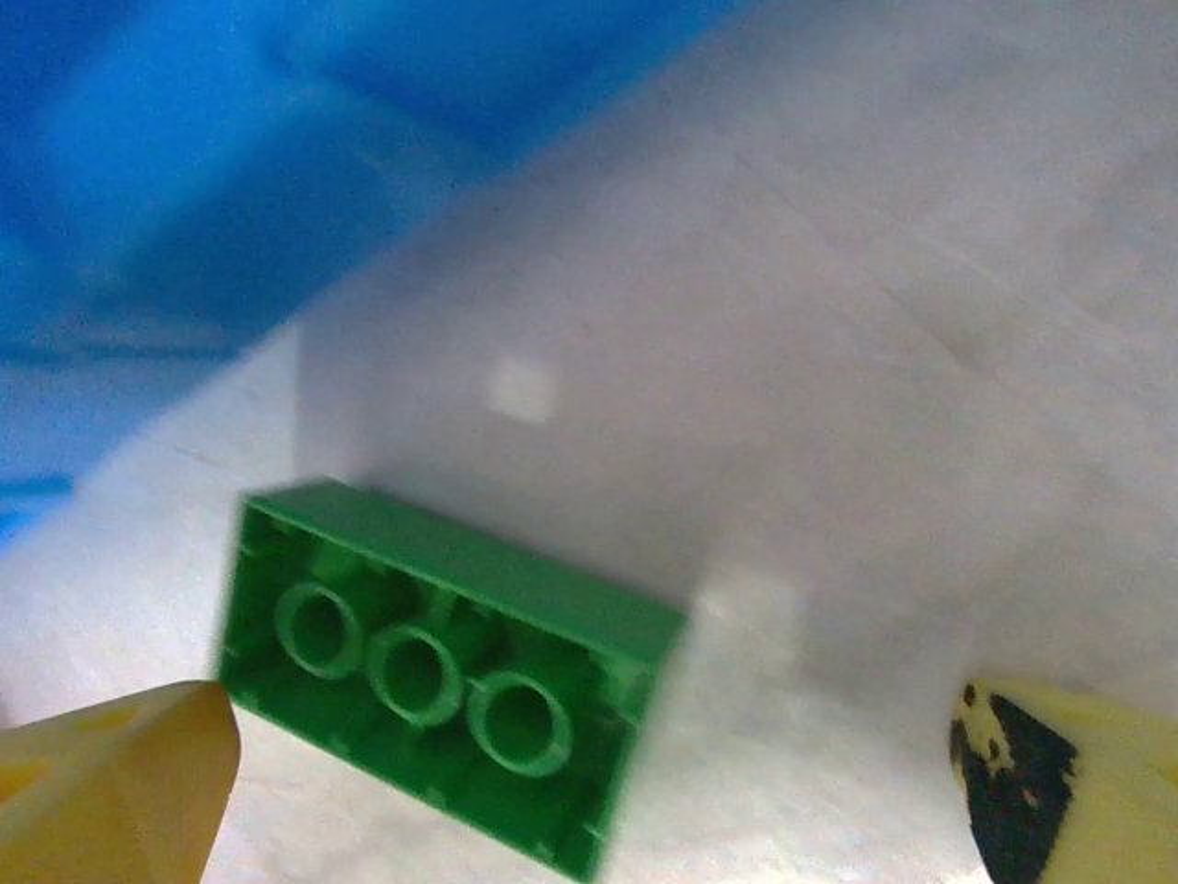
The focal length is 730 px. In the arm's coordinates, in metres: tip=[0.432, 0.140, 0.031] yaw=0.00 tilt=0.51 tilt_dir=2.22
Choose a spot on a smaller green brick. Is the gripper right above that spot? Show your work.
Smaller green brick: pixel (481, 673)
Spot straight below the gripper: (592, 717)
Offset right in the image ≈ -0.017 m
Offset up in the image ≈ 0.003 m
Image right, in the arm's axes = (cos(yaw), sin(yaw)) = (cos(0.00), sin(0.00)) = (1.000, 0.000)
Image up, in the arm's axes = (-sin(yaw), cos(yaw)) = (0.000, 1.000)
Move = offset right · image right + offset up · image up = -0.017 · (1.000, 0.000) + 0.003 · (0.000, 1.000) = (-0.017, 0.003) m
Target = tip + move = (0.432, 0.140) + (-0.017, 0.003) = (0.415, 0.143) m
Distance to move = √((-0.017)² + 0.003²) = 0.017 m
Lined up (within 0.02 m)? 0.017 < 0.02, so yes
